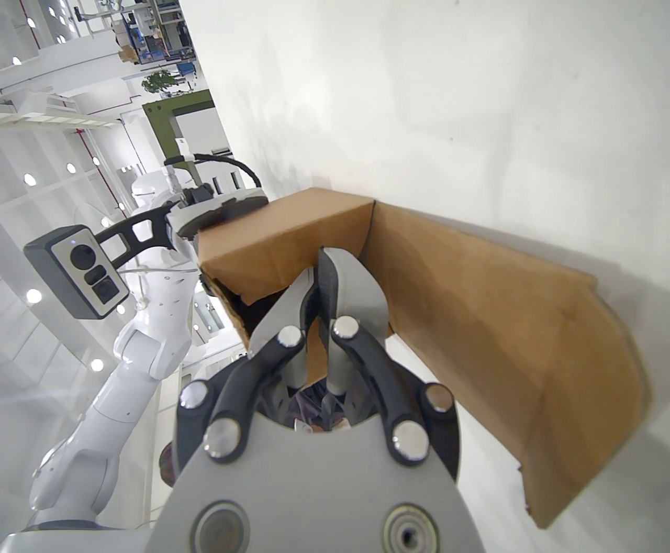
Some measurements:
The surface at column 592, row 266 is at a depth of 4.4 cm.
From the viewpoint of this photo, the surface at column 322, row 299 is 11.0 cm away.
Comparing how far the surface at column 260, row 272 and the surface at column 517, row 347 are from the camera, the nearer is the surface at column 517, row 347.
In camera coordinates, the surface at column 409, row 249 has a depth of 10.1 cm.
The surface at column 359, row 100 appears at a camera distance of 9.0 cm.
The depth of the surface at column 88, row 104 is 470.8 cm.
